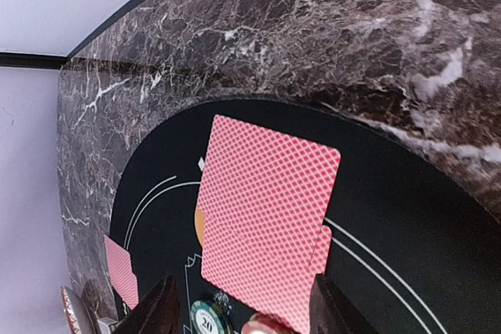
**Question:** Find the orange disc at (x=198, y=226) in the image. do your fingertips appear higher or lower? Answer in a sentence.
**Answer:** The fingertips are lower in the image.

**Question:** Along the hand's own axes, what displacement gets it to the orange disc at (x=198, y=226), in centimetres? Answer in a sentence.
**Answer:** You'd move 3 cm left, 5 cm down and 9 cm forward.

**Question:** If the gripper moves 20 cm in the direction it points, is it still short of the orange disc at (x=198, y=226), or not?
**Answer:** no

